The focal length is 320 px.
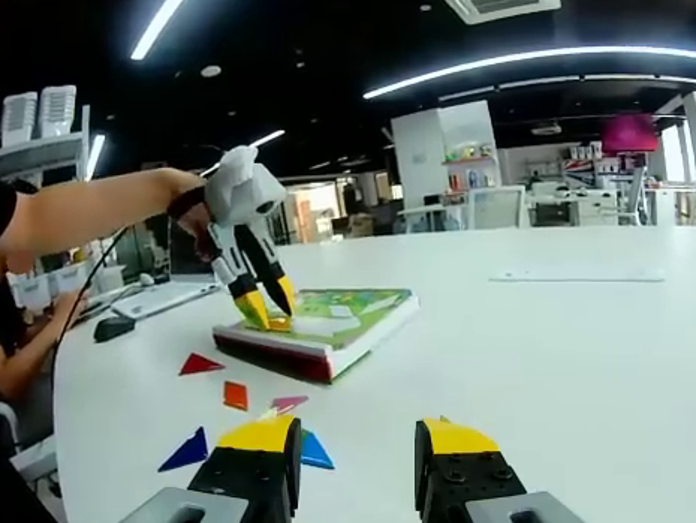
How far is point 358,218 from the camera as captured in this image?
5.250 m

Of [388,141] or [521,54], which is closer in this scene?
[521,54]

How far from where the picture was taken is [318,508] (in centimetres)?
13.3

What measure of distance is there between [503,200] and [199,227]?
2.101m

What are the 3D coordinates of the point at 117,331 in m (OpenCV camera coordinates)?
(-0.469, 0.137, 0.507)

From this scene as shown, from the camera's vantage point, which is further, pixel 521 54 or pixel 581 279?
pixel 521 54

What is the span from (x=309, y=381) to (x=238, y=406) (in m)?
0.071

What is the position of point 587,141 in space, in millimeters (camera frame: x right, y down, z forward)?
(4275, -2222, 4193)

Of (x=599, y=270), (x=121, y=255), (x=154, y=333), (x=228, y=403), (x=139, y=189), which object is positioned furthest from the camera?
(x=121, y=255)

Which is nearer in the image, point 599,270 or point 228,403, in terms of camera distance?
point 228,403

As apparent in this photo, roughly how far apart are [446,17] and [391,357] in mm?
3299

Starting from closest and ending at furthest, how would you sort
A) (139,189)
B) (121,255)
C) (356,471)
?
(356,471)
(139,189)
(121,255)

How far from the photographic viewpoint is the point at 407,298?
395 mm

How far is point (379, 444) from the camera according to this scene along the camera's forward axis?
182 millimetres

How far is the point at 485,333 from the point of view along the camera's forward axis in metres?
0.308

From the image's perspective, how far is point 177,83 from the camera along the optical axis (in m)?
2.827

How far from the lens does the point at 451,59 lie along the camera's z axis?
3.168 meters

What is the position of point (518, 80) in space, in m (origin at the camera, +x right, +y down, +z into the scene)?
(2.631, -2.873, 3.833)

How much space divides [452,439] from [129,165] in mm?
6156

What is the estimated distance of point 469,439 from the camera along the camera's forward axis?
0.084 meters

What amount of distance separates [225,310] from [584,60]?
5.105m

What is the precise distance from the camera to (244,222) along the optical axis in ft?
1.260

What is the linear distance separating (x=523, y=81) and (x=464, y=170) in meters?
1.980
